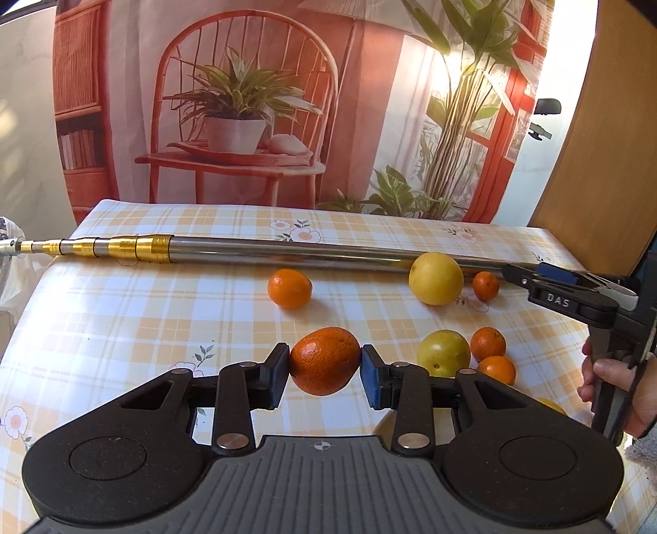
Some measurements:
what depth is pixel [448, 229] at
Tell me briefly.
Around 47.1 cm.

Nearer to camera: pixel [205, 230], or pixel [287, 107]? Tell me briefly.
The closer one is pixel [205, 230].

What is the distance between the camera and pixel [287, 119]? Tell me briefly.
Looks like 59.9 cm.

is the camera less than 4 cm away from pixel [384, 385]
no

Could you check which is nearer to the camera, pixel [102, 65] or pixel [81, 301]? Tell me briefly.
That would be pixel [81, 301].

